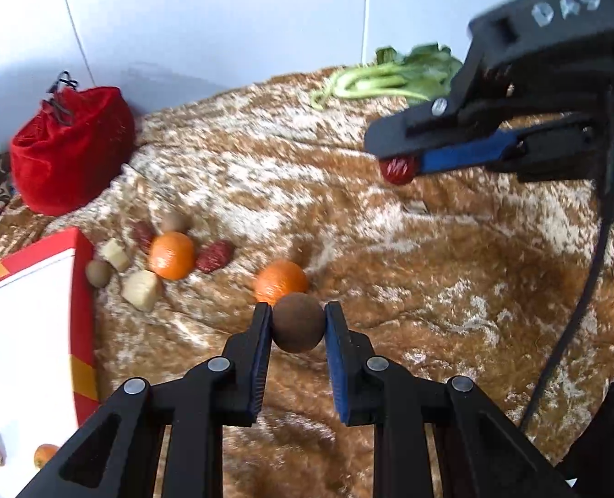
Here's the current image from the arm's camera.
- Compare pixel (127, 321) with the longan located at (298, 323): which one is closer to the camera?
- the longan located at (298, 323)
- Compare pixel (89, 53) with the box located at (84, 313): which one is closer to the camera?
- the box located at (84, 313)
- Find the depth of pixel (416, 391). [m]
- 0.07m
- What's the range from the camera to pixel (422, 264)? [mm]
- 203mm
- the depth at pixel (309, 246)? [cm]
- 23cm
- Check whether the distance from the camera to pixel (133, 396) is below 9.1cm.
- yes
